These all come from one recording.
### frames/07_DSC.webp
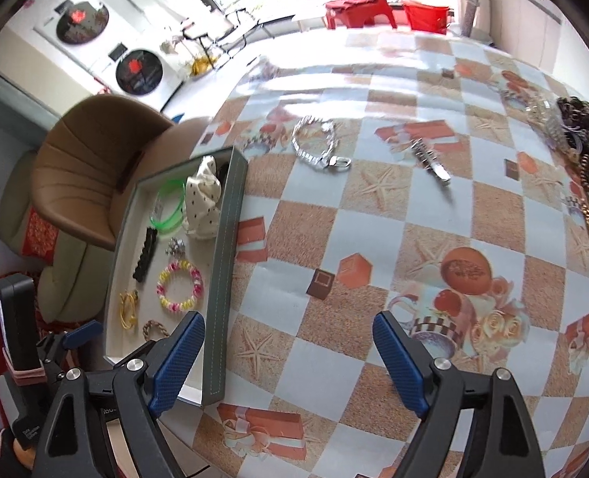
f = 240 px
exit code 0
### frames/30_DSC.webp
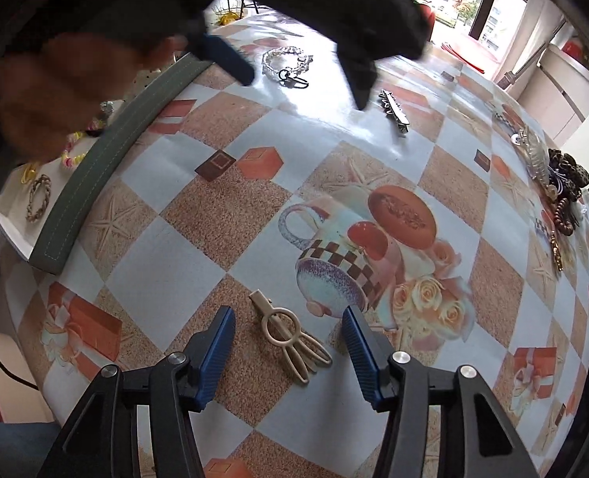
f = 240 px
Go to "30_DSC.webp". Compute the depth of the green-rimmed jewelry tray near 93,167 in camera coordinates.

About 13.7 cm

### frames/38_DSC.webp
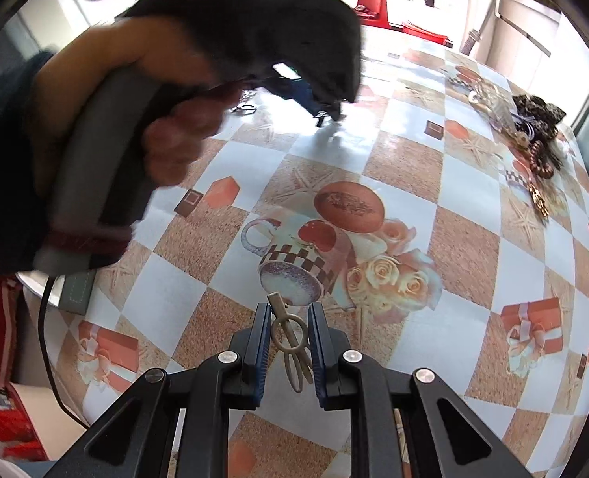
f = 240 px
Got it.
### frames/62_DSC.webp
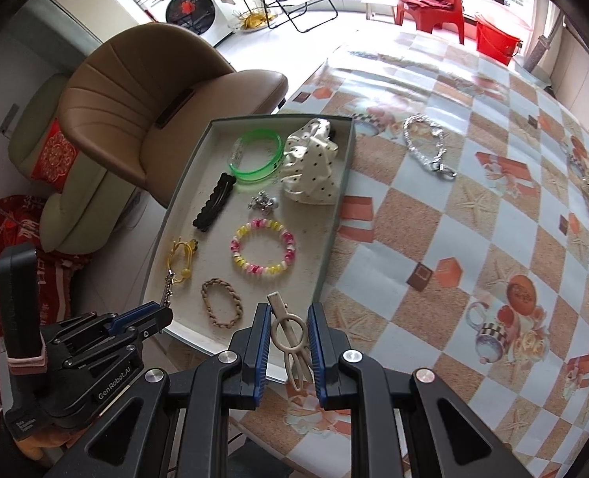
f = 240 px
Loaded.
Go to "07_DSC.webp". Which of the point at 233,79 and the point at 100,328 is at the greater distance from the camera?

The point at 233,79

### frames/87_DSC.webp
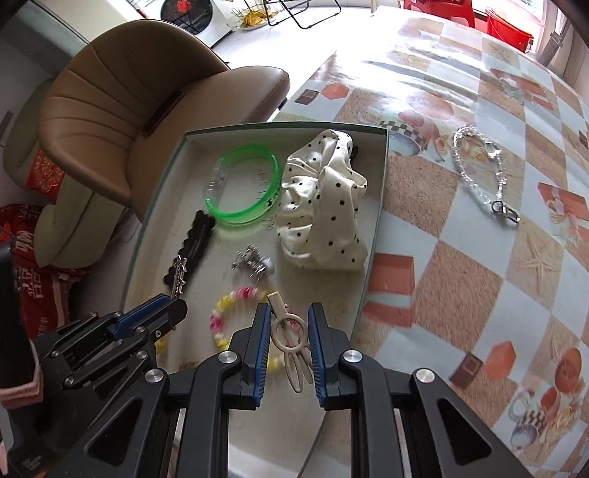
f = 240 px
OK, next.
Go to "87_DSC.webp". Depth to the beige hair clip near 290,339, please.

About 12.0 cm

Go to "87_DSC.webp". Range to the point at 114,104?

About 51.2 cm

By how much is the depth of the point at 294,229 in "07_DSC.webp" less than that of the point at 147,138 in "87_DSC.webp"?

31.2 cm

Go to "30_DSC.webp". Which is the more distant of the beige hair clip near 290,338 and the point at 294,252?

The point at 294,252

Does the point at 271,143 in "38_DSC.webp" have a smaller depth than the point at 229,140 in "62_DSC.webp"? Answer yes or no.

Yes

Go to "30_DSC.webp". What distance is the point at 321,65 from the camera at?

About 22.7 cm

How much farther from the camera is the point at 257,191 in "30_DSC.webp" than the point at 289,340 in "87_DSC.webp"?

3.5 cm

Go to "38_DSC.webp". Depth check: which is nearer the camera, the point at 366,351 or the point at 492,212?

The point at 366,351

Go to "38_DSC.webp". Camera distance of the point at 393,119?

About 21.2 cm

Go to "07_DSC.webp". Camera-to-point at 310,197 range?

About 25.2 cm

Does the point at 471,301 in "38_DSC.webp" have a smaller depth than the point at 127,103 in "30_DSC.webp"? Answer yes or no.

Yes

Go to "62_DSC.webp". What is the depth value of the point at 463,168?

About 23.4 cm

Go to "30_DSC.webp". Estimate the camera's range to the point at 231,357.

About 11.5 cm

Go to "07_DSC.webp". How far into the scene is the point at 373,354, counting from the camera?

About 17.9 cm

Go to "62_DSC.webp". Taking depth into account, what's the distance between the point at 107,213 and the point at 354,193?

About 132.0 cm

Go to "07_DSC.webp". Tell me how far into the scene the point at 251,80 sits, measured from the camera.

About 38.4 cm

